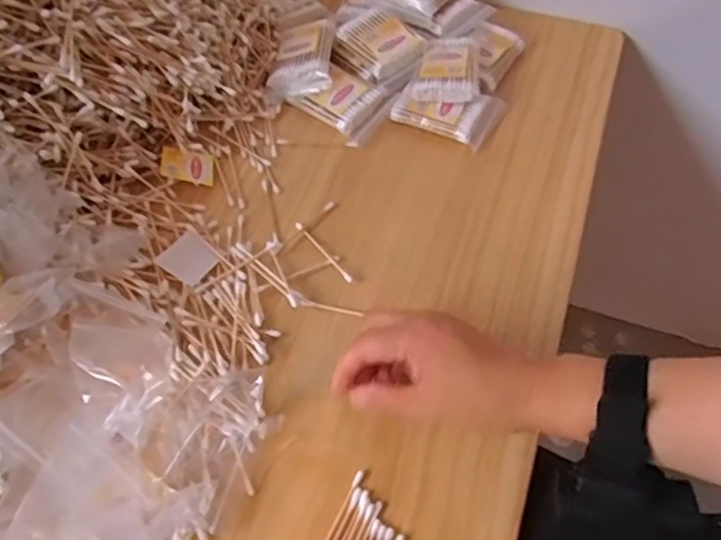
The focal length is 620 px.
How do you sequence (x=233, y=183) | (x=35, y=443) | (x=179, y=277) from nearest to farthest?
(x=35, y=443)
(x=179, y=277)
(x=233, y=183)

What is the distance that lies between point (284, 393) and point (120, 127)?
260mm

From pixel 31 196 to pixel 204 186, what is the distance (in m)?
0.135

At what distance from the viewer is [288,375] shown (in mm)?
434

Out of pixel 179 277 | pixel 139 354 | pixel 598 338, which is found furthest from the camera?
pixel 598 338

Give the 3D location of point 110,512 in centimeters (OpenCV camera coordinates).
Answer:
(-15.0, 14.6, 36.6)

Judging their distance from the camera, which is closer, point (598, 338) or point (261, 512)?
point (261, 512)

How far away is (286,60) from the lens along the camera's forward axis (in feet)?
1.867

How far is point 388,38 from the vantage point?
0.562 metres

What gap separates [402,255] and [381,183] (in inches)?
2.96

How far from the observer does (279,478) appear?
0.399 metres

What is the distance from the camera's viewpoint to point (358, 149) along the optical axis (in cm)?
54.2

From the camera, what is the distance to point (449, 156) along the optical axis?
54.1cm

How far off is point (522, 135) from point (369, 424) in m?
0.296

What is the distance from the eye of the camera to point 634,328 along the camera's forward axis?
1003mm

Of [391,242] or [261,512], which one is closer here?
[261,512]

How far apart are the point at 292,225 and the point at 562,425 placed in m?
0.255

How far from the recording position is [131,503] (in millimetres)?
372

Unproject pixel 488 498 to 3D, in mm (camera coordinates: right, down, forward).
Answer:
(80, 143, 397)

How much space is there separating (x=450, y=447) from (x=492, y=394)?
7.5cm

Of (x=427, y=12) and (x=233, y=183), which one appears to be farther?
(x=427, y=12)

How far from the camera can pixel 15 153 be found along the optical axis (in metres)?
0.451

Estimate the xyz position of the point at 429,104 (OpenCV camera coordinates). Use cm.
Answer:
(6.1, -14.8, 54.9)
